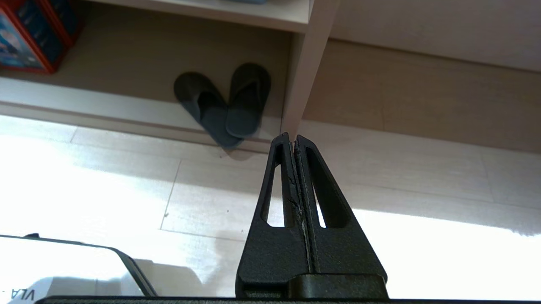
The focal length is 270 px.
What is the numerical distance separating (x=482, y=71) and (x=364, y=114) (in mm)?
553

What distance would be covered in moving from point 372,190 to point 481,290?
13.90 inches

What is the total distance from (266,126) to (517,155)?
824 millimetres

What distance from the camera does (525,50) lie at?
3.206 ft

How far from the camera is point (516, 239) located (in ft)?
2.462

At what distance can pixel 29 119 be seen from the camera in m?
0.766

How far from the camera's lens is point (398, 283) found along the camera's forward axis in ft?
2.178

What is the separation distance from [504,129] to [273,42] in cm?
83.3

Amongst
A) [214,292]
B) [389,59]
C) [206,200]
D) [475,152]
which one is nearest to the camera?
[214,292]

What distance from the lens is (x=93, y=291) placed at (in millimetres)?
388

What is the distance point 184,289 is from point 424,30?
3.587 feet

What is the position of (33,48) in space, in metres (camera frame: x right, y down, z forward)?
(-0.593, -0.258, 0.680)

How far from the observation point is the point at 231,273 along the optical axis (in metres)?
0.636

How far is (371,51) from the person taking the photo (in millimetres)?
1021

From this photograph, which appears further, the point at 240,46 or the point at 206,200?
the point at 240,46

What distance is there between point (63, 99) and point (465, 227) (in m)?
1.143

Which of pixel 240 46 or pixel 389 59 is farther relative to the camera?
pixel 389 59

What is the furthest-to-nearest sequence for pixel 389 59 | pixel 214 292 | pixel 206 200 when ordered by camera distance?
1. pixel 389 59
2. pixel 206 200
3. pixel 214 292

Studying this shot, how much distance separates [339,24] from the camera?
38.00 inches

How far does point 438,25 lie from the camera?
3.044ft

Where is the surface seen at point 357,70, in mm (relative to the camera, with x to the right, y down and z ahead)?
(309, -289, 971)

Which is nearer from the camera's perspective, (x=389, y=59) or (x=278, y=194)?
(x=278, y=194)

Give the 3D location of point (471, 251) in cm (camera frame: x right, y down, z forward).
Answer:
(53.4, 26.6, 72.0)
